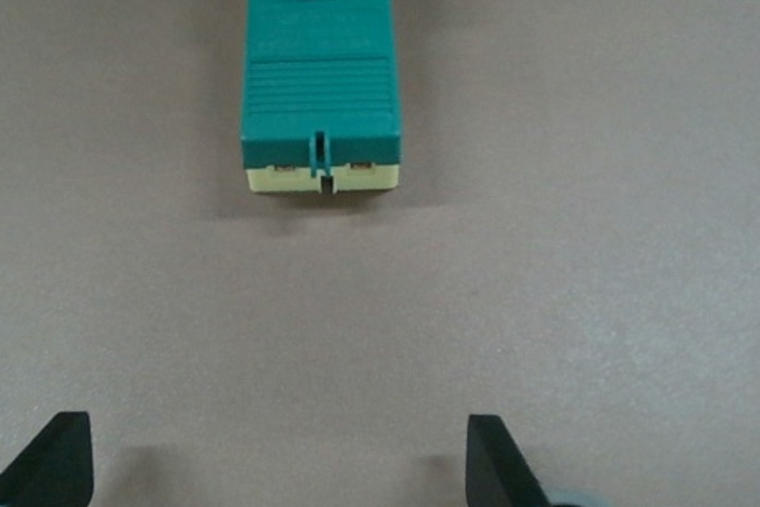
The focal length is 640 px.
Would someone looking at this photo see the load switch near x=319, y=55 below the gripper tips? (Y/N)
N

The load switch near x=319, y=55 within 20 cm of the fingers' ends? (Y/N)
Y

